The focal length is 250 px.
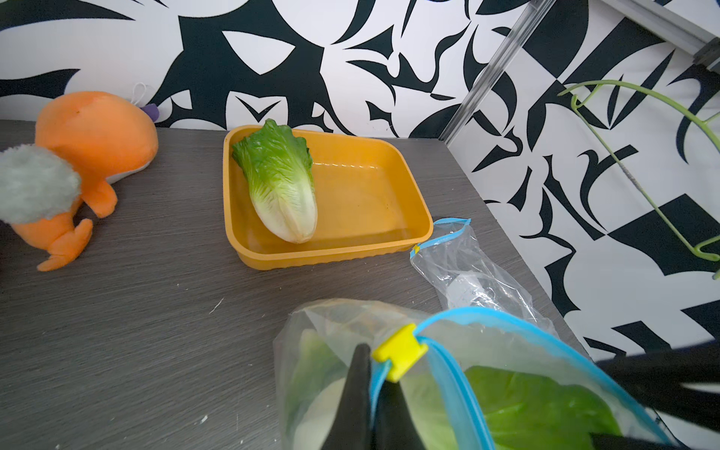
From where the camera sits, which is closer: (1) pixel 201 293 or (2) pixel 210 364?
(2) pixel 210 364

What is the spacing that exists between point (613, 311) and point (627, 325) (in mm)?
32

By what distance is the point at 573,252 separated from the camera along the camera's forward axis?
0.603 m

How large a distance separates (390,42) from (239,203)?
43.4 centimetres

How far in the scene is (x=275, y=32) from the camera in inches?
16.93

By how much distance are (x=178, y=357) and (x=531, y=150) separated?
802mm

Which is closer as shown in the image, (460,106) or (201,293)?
(201,293)

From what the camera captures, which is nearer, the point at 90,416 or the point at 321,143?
the point at 90,416

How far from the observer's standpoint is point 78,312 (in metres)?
0.280

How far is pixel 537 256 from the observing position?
0.673 metres

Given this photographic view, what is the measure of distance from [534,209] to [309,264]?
59.5 cm

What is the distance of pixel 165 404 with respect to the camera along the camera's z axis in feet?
0.882

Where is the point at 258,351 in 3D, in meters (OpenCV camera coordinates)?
(-0.141, 0.166, 0.327)

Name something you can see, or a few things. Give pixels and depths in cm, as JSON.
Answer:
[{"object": "orange plush toy", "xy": [89, 136], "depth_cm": 30.1}, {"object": "orange tray", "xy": [331, 259], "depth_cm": 40.6}, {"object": "yellow slider", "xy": [399, 351], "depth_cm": 7.9}]

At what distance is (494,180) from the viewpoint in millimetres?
744

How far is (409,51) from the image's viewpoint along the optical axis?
565mm

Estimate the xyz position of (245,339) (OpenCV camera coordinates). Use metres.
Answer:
(-0.159, 0.152, 0.329)

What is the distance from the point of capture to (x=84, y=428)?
24.0 centimetres
